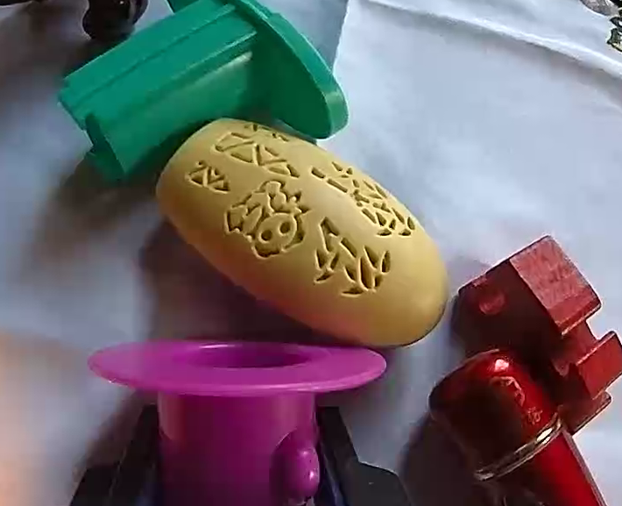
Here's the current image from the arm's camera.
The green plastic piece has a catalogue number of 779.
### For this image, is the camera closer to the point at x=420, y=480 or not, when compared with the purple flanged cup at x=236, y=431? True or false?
False

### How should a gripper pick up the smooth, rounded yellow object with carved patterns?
Grip it gently but firmly across its narrower width so it doesn't roll or slip.

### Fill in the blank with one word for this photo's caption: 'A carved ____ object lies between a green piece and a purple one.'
Yellow

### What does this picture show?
A yellow carved oval object lies on a white cloth-like surface with a green piece, a purple flanged piece and shiny red objects around it.

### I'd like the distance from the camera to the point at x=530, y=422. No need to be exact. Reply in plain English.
The point at x=530, y=422 sits about 10 cm away.

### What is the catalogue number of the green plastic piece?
The green plastic piece's catalogue number is 779.

